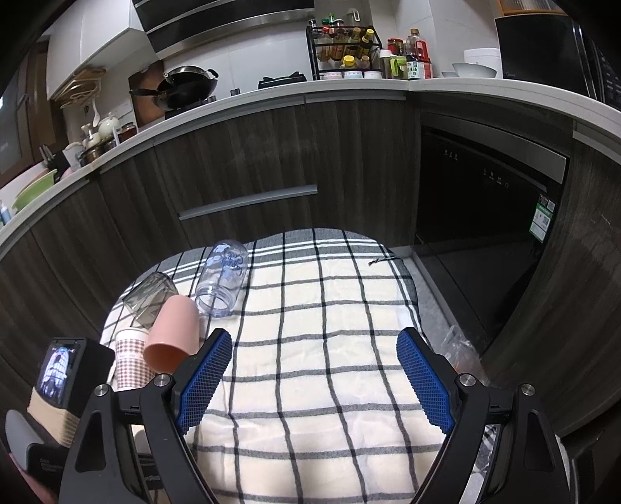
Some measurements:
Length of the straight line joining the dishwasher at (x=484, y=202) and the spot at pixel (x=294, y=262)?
Close to 49.1 centimetres.

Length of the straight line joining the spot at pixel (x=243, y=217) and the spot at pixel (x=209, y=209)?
Close to 14.4 centimetres.

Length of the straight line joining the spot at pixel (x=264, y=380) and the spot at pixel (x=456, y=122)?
Close to 73.0 centimetres.

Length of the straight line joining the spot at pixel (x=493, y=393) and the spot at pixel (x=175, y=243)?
Close to 114.9 centimetres.

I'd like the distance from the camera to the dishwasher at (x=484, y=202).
47.3 centimetres, roughly.

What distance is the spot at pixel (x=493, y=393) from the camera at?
Somewhere near 5.9 centimetres.

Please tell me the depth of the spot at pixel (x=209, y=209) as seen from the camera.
88.1 centimetres, roughly.

